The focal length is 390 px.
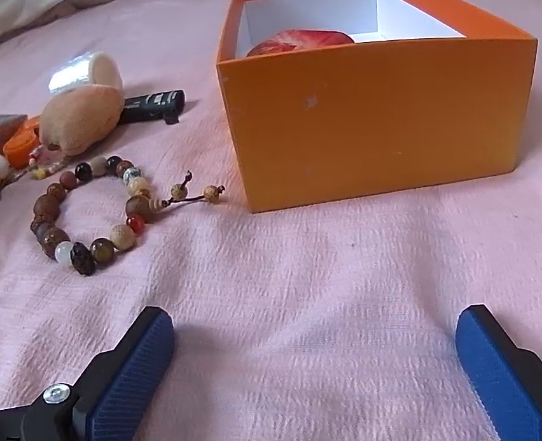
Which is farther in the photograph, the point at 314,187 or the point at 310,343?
the point at 314,187

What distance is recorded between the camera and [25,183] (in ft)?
0.69

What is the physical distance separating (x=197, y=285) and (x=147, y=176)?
0.263ft

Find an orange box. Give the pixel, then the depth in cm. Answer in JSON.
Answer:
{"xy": [378, 128], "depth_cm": 14.2}

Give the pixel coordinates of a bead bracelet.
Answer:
[105,204]

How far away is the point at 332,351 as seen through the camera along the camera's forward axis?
0.353ft

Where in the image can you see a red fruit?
(303,42)

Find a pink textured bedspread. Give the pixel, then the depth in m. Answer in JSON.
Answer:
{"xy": [346, 281], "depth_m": 0.126}

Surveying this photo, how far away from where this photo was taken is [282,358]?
0.11 metres

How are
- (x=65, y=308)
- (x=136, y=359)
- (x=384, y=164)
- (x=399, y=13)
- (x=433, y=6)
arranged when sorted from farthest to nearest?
(x=399, y=13) → (x=433, y=6) → (x=384, y=164) → (x=65, y=308) → (x=136, y=359)

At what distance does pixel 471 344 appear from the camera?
90 millimetres

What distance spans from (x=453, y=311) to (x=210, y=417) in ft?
0.26

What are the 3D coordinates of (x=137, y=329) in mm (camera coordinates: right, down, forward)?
(-36, 29, 99)

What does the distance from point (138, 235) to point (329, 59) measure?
101 millimetres

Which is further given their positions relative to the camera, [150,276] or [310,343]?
[150,276]

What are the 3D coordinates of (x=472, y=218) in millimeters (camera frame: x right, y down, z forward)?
(78, 0, 139)

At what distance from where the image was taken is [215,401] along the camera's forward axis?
100 mm

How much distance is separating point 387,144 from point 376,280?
55 mm

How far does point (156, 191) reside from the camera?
0.18 m

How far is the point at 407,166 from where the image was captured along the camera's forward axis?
15.3 centimetres

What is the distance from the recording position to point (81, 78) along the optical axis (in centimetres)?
24.7
